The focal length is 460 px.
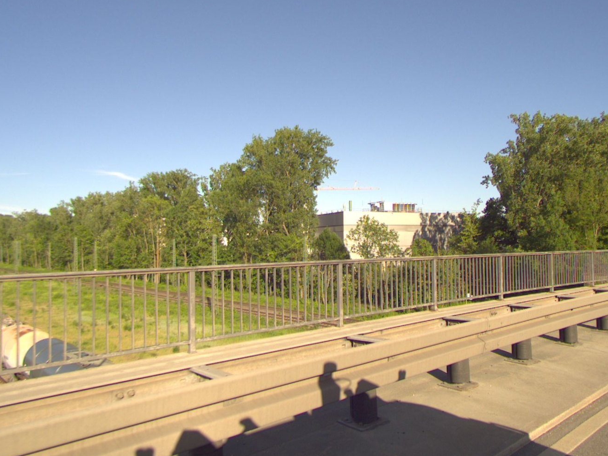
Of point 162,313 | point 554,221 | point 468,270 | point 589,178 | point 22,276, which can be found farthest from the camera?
point 589,178

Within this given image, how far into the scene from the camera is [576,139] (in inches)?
3141

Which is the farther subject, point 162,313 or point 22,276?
point 162,313

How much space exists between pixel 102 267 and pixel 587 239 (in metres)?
68.2

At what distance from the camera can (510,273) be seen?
407 inches

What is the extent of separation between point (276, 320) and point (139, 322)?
16.8 meters

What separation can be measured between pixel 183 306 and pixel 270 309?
13.1m

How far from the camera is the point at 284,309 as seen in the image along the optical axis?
69.8m

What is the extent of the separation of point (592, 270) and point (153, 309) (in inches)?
2408

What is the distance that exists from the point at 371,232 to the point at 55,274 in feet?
219

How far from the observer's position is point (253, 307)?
240ft

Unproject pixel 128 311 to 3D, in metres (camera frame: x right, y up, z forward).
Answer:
(-24.81, -11.40, 64.59)

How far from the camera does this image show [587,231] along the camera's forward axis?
62.0 m

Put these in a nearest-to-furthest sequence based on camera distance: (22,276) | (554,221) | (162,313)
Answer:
(22,276) → (554,221) → (162,313)

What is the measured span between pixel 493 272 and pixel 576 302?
475 cm

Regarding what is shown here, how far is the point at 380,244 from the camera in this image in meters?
68.6

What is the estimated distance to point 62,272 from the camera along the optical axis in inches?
178

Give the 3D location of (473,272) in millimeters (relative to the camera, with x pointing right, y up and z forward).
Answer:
(3496, -886, 9491)

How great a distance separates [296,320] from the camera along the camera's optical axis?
59.0 meters

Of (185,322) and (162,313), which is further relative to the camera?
(162,313)

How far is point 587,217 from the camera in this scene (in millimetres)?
59176

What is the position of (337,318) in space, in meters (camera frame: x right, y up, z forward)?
(4.46, -11.68, 61.32)
